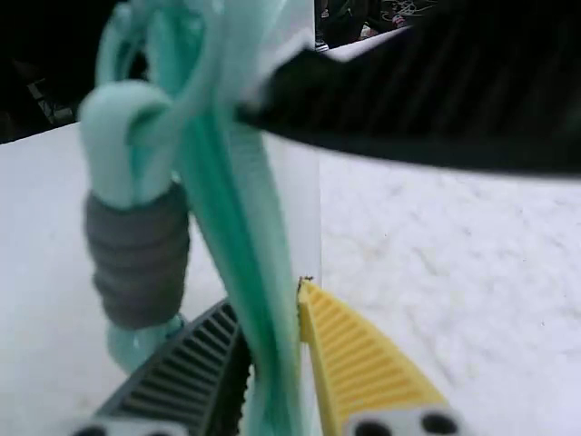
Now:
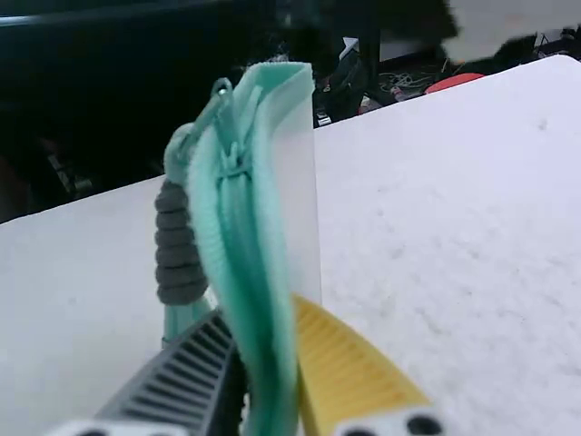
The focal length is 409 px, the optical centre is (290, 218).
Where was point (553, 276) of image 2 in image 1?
[557, 212]
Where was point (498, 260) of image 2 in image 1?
[501, 195]
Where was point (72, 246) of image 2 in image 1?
[51, 176]
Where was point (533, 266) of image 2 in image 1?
[537, 202]
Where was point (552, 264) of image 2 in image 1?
[557, 200]
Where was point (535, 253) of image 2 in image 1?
[539, 189]
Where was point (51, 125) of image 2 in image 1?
[25, 47]
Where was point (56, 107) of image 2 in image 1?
[29, 26]
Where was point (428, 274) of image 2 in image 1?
[426, 209]
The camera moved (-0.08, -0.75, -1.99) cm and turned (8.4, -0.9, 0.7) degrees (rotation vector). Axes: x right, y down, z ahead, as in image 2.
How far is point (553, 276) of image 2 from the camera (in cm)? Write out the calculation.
In image 1: (557, 212)
Lens distortion: small
With the camera's turn undone = (557, 212) rotated by (-8.4, 0.9, -0.7) degrees = (569, 269)
Parallax in x = 569 - 553 = 16 px
Pixels from centre = 569 - 290 = 279 px
Depth = (focal length × move right - pixels from centre × move ahead) / parallax = (409 × (-0.08) - 279 × (-1.99)) / 16 = (-32.72 - (-555.21)) / 16 = 522.49 / 16 = 32.7 cm
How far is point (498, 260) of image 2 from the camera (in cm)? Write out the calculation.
In image 1: (501, 195)
Lens distortion: small
With the camera's turn undone = (501, 195) rotated by (-8.4, 0.9, -0.7) degrees = (510, 252)
Parallax in x = 510 - 498 = 12 px
Pixels from centre = 510 - 290 = 220 px
Depth = (focal length × move right - pixels from centre × move ahead) / parallax = (409 × (-0.08) - 220 × (-1.99)) / 12 = (-32.72 - (-437.8)) / 12 = 405.08 / 12 = 33.8 cm
